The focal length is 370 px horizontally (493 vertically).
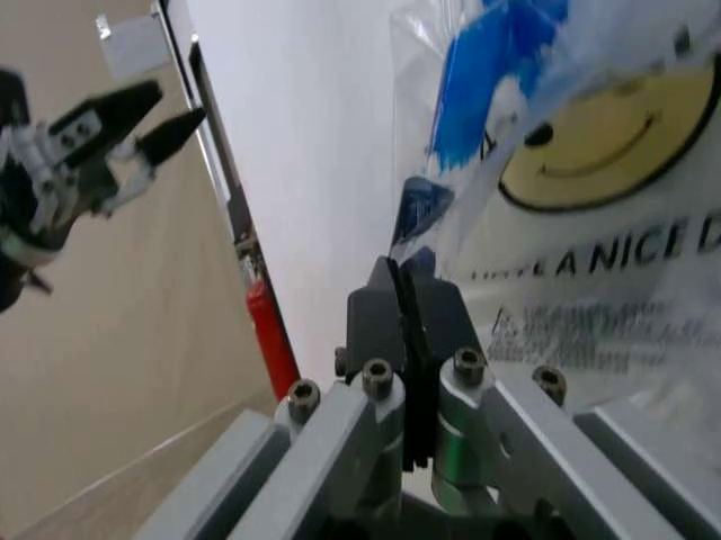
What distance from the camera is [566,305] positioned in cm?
31.6

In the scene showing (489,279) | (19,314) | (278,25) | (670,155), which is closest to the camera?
(670,155)

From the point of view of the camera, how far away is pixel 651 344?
0.884 feet

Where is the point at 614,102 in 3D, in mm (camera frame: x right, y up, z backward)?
(180, 89, -253)

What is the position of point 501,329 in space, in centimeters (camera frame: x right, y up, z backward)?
(14.6, -4.3, -36.9)

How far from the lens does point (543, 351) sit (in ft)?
1.111

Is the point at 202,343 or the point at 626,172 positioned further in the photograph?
the point at 202,343

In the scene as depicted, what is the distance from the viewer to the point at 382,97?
47.4cm

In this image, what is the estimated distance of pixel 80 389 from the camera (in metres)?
1.766

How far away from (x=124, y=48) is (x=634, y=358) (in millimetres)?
2328

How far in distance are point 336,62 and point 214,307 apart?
1.712 metres

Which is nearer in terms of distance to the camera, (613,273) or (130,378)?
(613,273)

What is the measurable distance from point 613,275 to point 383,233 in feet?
1.014

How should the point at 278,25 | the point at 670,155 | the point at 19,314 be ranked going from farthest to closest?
the point at 19,314 → the point at 278,25 → the point at 670,155

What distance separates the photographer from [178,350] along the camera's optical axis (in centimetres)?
194.5

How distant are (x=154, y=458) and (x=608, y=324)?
86.26 inches

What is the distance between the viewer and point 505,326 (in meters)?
0.365

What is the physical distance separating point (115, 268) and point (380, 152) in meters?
1.814

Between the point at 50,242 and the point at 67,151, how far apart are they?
0.248ft

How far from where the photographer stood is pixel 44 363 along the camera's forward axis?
1707 millimetres

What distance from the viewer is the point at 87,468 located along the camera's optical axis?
179.2cm

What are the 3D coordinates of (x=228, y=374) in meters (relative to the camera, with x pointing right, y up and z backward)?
(-0.728, -0.428, -2.057)

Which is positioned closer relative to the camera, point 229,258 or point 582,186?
point 582,186
